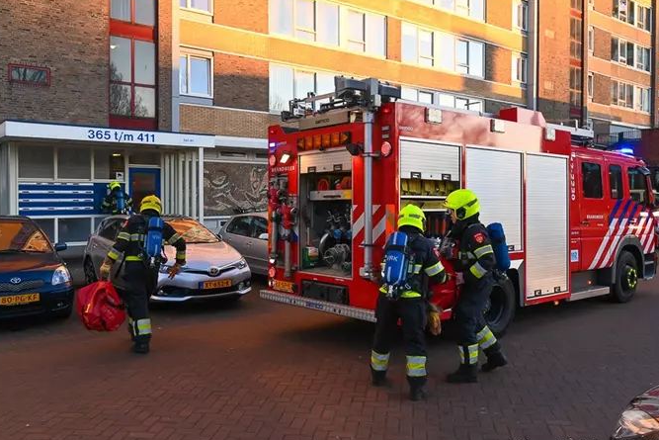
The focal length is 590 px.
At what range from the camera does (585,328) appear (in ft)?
26.0

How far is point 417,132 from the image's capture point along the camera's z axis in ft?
20.7

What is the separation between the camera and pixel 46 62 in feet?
51.5

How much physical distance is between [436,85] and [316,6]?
684 cm

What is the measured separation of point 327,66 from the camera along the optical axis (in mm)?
22025

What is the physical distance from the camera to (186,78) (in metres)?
18.7

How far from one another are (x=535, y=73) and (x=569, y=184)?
24.2m

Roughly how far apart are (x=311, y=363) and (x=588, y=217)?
5.03 m

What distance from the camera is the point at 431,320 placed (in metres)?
5.32

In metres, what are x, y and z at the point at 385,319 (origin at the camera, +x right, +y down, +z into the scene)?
(0.51, 0.90, 5.25)

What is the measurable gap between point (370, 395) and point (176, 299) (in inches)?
172

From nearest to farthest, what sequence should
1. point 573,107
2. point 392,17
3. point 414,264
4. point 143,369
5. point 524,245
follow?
point 414,264
point 143,369
point 524,245
point 392,17
point 573,107

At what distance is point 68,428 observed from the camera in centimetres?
448

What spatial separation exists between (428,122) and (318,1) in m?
17.0

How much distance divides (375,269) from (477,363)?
1384 millimetres

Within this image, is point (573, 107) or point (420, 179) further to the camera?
point (573, 107)

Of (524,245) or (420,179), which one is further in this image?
(524,245)

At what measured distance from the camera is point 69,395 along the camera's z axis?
5.25 meters

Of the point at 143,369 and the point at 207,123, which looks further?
the point at 207,123

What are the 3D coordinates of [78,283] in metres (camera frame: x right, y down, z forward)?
(-4.98, 1.26, 11.71)

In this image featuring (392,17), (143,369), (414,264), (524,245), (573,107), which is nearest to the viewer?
(414,264)

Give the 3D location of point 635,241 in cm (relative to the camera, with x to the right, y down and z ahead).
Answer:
(521, 37, 986)

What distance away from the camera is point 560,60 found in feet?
105
